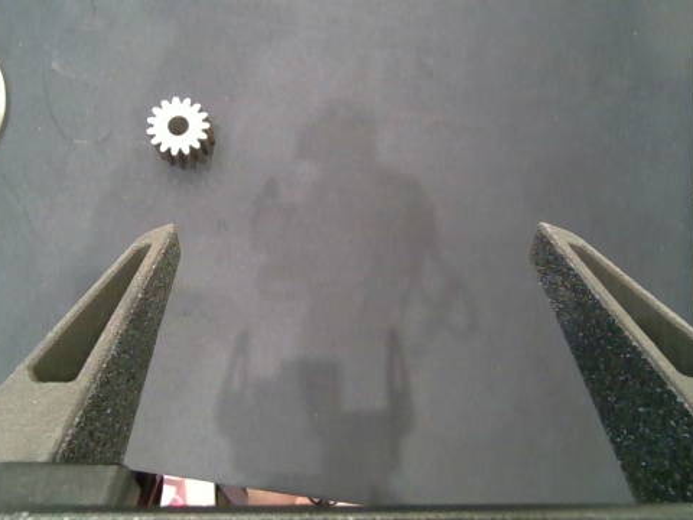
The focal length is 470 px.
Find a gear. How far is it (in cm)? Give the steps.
Position in the image: (179, 130)
Endpoints: (161, 104), (202, 160)
Span in the image = √((202 − 161)² + (160 − 104)²) = 69 px
Actual span ≈ 4.6 cm
Distance = focal length × actual span ÷ span in the image = 470 × 4.6 ÷ 69 = 31.3 cm
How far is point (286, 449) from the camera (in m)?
0.31
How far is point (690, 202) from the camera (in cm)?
35.7
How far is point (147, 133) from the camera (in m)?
0.32
